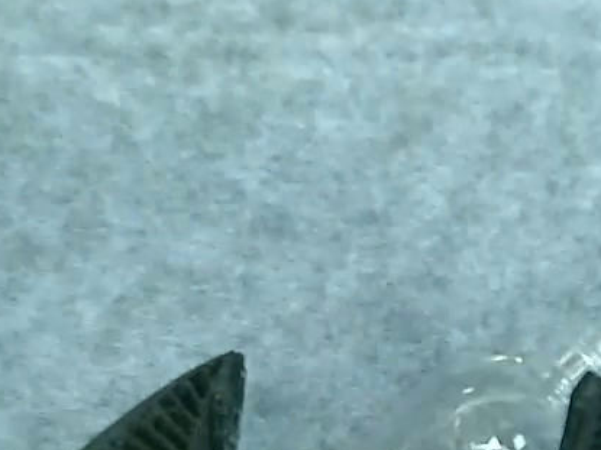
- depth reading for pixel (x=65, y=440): 14.8 centimetres.
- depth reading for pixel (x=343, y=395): 15.0 centimetres.
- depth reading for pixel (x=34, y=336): 14.1 centimetres.
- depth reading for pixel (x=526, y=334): 14.8 centimetres.
